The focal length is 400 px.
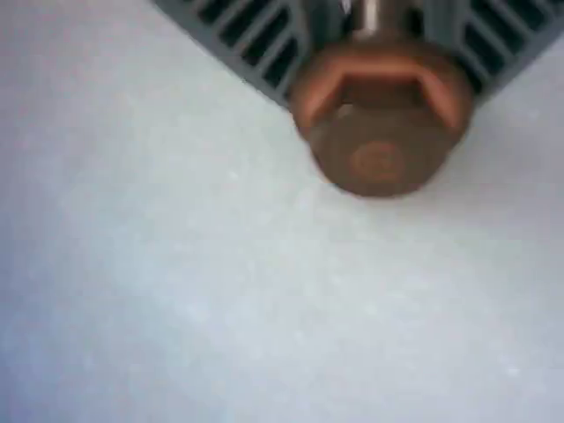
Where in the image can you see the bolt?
(379,132)

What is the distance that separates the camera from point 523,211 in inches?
5.84

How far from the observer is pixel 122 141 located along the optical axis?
11.9 cm

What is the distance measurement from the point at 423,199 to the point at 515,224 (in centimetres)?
4.0

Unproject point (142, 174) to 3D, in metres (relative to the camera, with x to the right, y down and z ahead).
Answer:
(-0.044, -0.012, 0.125)

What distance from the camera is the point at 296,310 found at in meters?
0.17

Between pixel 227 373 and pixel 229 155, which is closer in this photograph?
pixel 229 155

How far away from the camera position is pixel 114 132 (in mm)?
117

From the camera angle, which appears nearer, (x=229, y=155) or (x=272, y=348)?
(x=229, y=155)

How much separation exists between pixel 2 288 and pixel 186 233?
0.235 ft

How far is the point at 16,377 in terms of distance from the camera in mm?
172

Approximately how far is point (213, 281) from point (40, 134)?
0.08m

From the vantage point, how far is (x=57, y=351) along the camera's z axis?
0.17 meters

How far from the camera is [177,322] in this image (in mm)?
163

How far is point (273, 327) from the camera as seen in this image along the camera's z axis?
17.0 centimetres

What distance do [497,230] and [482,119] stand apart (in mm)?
47

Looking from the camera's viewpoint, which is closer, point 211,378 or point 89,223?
point 89,223

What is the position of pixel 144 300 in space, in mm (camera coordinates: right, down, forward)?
(-53, 34, 155)
